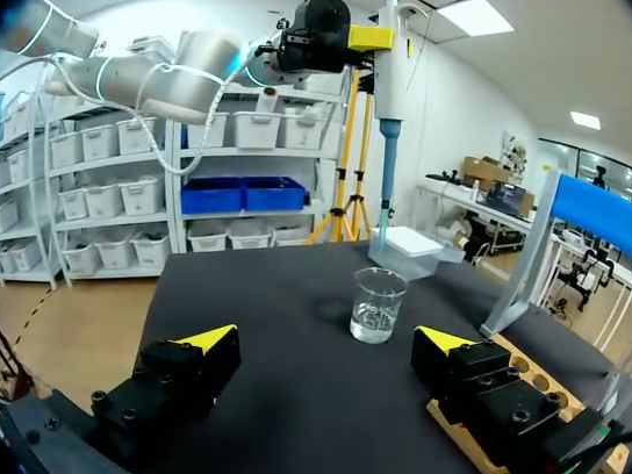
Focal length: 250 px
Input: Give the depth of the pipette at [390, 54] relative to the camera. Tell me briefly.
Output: About 0.166 meters from the camera.
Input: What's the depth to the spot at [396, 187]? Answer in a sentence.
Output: It's 2.616 meters away.
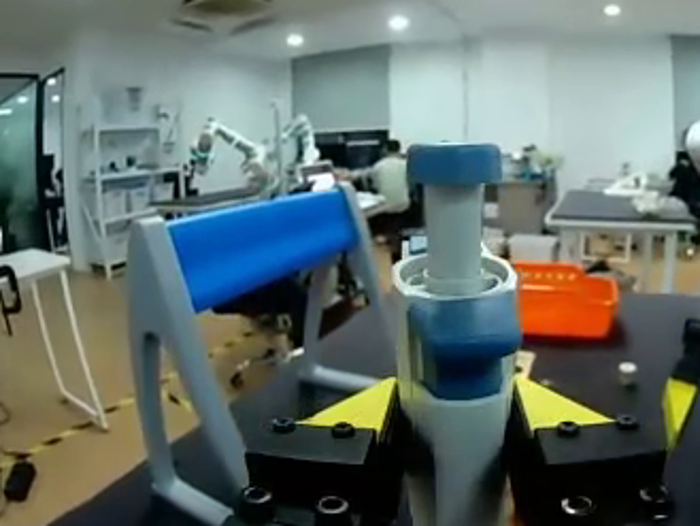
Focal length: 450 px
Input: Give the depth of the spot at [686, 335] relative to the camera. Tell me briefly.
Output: About 0.244 meters from the camera.
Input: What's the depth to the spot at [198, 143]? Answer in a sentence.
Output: It's 2.888 meters away.
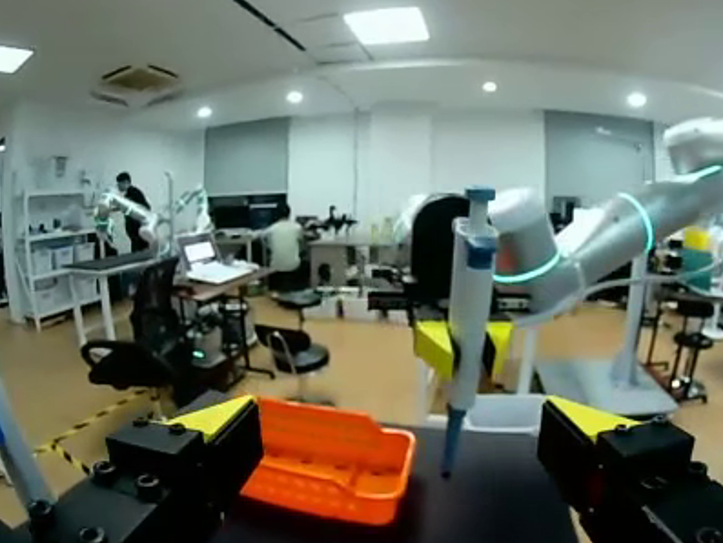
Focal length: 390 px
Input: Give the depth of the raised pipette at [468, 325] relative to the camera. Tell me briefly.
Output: About 0.221 meters from the camera.
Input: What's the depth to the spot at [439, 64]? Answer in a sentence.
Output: It's 3.311 meters away.
